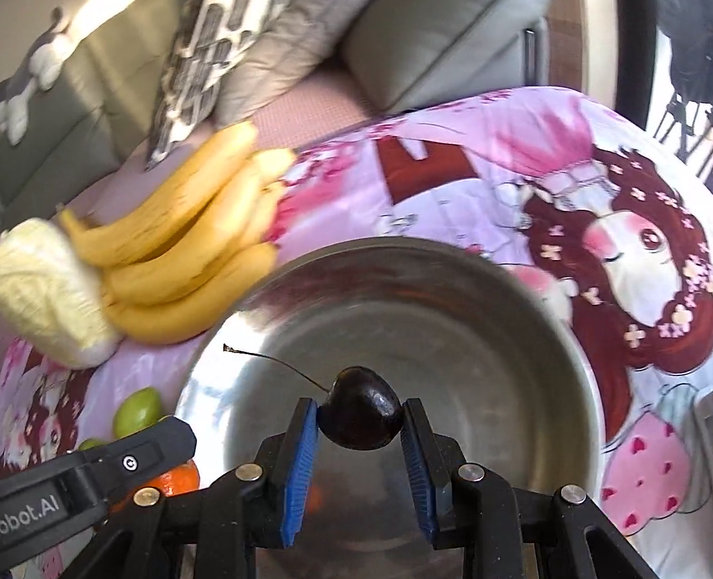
<question>Which is closest to the camera between the dark cherry near 361,414 and pixel 226,425?</question>
<answer>the dark cherry near 361,414</answer>
<question>Which is closest to the camera between pixel 583,502 and pixel 420,88?</question>
<answer>pixel 583,502</answer>
<question>Which is closest to the camera between pixel 420,196 and pixel 184,168?</question>
<answer>pixel 184,168</answer>
<question>Which is closest to the camera between pixel 152,179 and pixel 596,219?</question>
<answer>pixel 596,219</answer>
<question>Quick check: how far is the dark cherry near 361,414 from pixel 152,179?</question>
<answer>561 mm</answer>
<question>What distance is there between pixel 420,88 and pixel 226,425?</question>
<answer>385 mm</answer>
